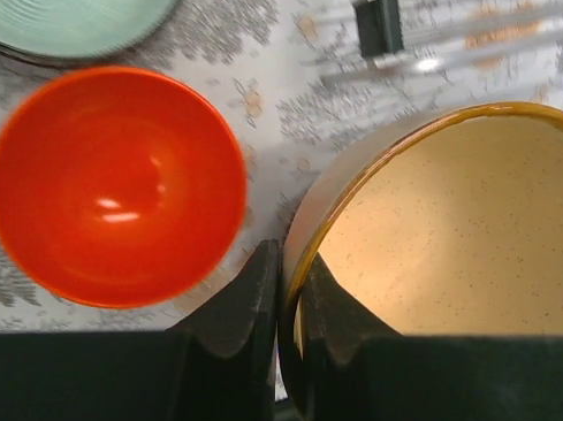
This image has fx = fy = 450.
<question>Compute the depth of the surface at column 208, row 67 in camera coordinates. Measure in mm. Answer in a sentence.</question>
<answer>From the viewpoint of this photo, the surface at column 208, row 67 is 281 millimetres away.</answer>
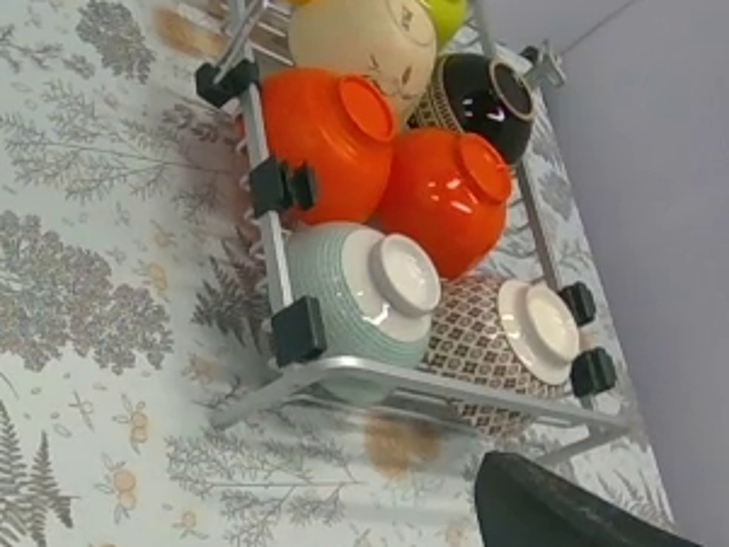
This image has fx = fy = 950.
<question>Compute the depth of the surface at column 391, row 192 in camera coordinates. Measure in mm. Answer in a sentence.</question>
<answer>From the viewpoint of this photo, the surface at column 391, row 192 is 643 millimetres away.</answer>
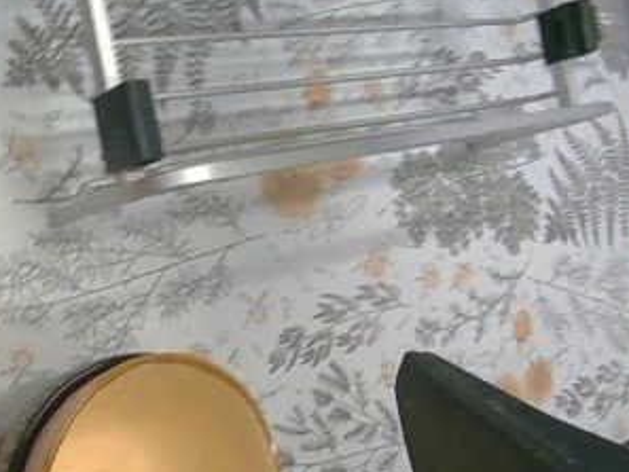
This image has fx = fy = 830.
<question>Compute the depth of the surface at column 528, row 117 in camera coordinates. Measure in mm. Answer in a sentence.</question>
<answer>From the viewpoint of this photo, the surface at column 528, row 117 is 466 millimetres away.</answer>
